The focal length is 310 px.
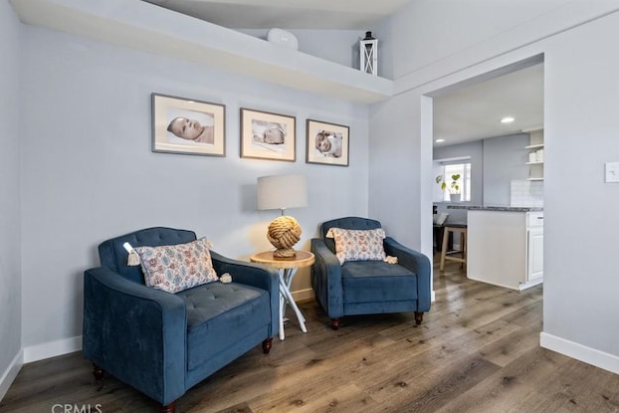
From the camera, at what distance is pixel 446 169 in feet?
23.2

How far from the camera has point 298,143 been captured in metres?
3.05

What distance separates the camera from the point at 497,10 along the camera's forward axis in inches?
91.8

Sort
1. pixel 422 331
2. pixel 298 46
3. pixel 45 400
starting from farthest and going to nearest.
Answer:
1. pixel 298 46
2. pixel 422 331
3. pixel 45 400

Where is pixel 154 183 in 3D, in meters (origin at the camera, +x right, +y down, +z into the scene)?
(-1.18, -0.17, 2.33)

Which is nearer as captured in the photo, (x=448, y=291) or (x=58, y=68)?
(x=58, y=68)

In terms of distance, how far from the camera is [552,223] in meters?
2.06

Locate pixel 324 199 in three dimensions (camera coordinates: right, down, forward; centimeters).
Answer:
(16, -7, 324)

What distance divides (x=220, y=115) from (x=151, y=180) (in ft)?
2.53

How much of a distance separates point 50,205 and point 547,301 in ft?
11.1

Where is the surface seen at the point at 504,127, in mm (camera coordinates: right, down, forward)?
(3239, -1309, 5110)

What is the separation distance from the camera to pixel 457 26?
103 inches

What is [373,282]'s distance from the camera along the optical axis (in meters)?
2.39

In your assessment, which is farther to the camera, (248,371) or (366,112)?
(366,112)

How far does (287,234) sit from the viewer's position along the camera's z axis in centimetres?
242

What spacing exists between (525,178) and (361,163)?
3726mm

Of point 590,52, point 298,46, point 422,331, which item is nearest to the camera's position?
point 590,52

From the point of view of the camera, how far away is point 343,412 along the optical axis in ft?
4.86

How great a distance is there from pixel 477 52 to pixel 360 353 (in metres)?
2.48

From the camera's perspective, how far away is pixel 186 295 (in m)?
1.87

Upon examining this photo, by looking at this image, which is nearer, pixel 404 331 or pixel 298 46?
pixel 404 331

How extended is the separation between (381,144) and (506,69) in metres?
1.33

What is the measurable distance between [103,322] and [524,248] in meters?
3.85
